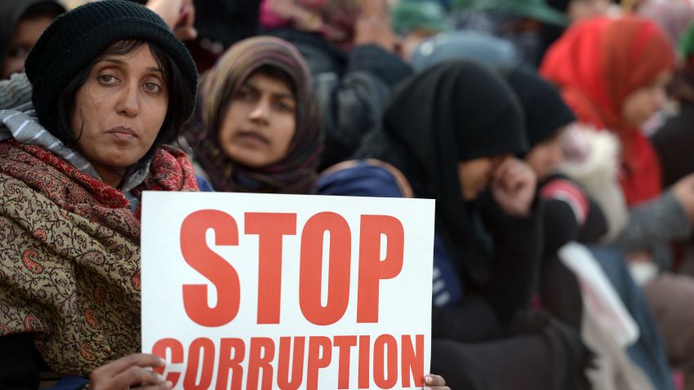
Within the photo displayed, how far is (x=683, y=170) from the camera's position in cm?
536

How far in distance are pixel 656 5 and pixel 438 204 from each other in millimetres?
4456

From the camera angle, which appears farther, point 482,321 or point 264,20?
point 264,20

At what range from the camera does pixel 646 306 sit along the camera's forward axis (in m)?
4.19

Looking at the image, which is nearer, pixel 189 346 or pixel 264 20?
pixel 189 346

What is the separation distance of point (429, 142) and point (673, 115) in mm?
3017

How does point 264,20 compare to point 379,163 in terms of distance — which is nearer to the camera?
point 379,163

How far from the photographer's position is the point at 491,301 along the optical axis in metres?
3.41

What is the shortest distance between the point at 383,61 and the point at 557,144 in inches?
35.5

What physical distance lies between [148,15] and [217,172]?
4.36 ft

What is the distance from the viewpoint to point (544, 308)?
145 inches

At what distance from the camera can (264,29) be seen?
4234mm

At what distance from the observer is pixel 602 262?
4117mm

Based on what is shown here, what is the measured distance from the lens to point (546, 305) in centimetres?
371

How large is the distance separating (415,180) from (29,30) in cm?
145

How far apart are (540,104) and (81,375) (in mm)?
2847

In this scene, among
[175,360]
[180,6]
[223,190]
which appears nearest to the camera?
[175,360]

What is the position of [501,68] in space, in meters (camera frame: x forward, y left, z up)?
(4.23, -0.74, 0.61)

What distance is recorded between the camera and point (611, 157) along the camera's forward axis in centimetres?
445

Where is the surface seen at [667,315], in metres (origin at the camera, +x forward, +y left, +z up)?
(4.44, -1.61, -0.60)

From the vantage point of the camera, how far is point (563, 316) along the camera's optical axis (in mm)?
3695

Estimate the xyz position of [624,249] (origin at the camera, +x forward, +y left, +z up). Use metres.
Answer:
(4.57, -1.43, -0.28)

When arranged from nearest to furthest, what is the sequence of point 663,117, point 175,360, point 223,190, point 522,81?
1. point 175,360
2. point 223,190
3. point 522,81
4. point 663,117
